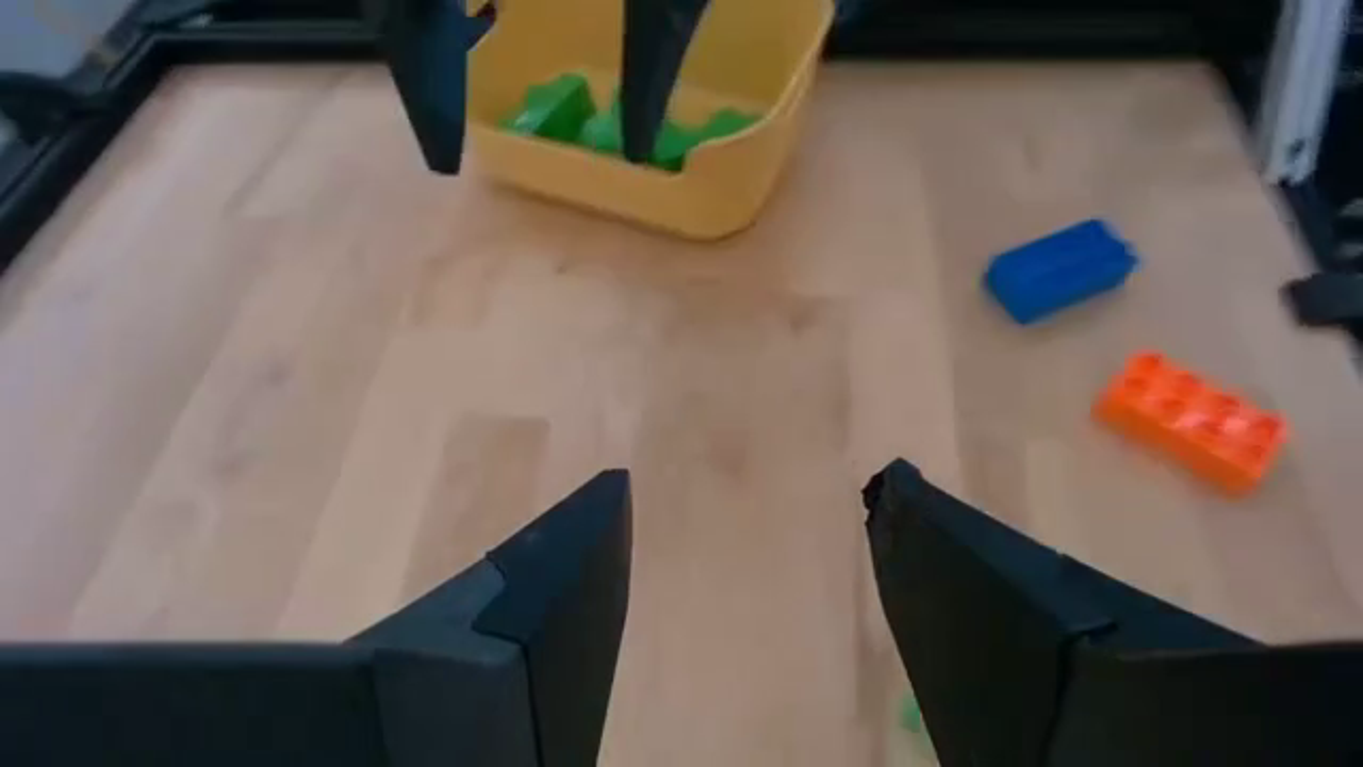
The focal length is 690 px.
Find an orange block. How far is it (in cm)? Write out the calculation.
Position in the image: (1161, 405)
Edge pixels: (1171, 455), (1211, 385)
Size in pixels = √((1211 - 1171)² + (455 - 385)²) = 81 px
Actual size ≈ 3.4 cm
Distance = focal length · actual size / size in pixels = 690 · 3.4 / 81 = 29.0 cm
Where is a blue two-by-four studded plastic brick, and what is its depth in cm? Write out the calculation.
Position in the image: (1076, 265)
Edge pixels: (995, 297), (1124, 244)
Size in pixels = √((1124 - 995)² + (297 - 244)²) = 139 px
Actual size ≈ 6.7 cm
Distance = focal length · actual size / size in pixels = 690 · 6.7 / 139 = 33.3 cm
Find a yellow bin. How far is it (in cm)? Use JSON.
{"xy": [750, 64], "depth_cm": 41.4}
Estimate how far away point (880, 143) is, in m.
0.417
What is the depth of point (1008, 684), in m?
0.068
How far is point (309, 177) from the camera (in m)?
0.434
